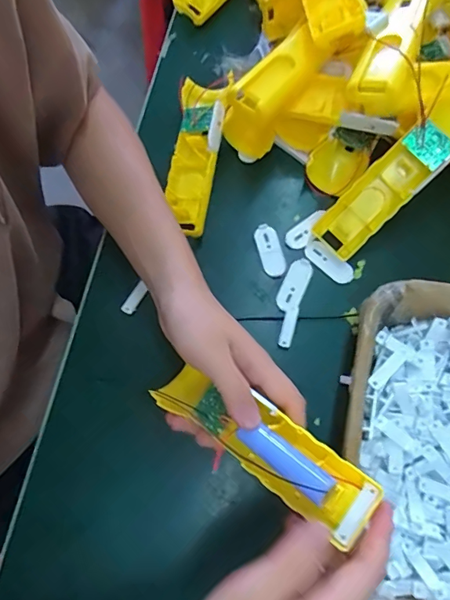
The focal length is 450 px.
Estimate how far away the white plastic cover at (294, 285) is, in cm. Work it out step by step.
Opposite edges: (307, 260), (282, 311)
Actual size ≈ 5.1 cm
Apparent size = √((307 − 282)² + (311 − 260)²) = 57 px
Depth = focal length × actual size / apparent size = 450 × 5.1 / 57 = 40.3 cm
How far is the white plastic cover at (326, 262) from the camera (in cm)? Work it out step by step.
Opposite edges: (306, 245), (352, 280)
Actual size ≈ 5.2 cm
Apparent size = √((352 − 306)² + (280 − 245)²) = 58 px
Depth = focal length × actual size / apparent size = 450 × 5.2 / 58 = 40.3 cm
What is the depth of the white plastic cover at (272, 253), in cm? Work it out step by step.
Opposite edges: (261, 224), (278, 277)
Actual size ≈ 5.1 cm
Apparent size = √((278 − 261)² + (277 − 224)²) = 56 px
Depth = focal length × actual size / apparent size = 450 × 5.1 / 56 = 41.0 cm
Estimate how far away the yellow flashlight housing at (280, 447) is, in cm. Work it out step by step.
Opposite edges: (176, 374), (366, 525)
Actual size ≈ 16.1 cm
Apparent size = √((366 − 176)² + (525 − 374)²) = 243 px
Depth = focal length × actual size / apparent size = 450 × 16.1 / 243 = 29.8 cm
